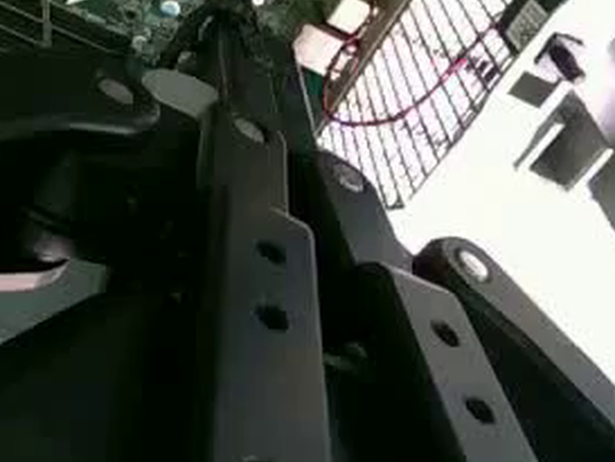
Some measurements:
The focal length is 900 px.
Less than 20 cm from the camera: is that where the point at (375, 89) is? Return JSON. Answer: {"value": false}
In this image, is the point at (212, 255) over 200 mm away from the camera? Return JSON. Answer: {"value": false}
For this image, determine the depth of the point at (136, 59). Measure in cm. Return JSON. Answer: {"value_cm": 36.2}
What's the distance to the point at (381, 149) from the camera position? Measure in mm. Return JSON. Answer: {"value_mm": 286}
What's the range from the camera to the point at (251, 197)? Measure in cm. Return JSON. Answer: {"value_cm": 10.6}
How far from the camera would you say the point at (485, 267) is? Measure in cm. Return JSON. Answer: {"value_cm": 13.0}
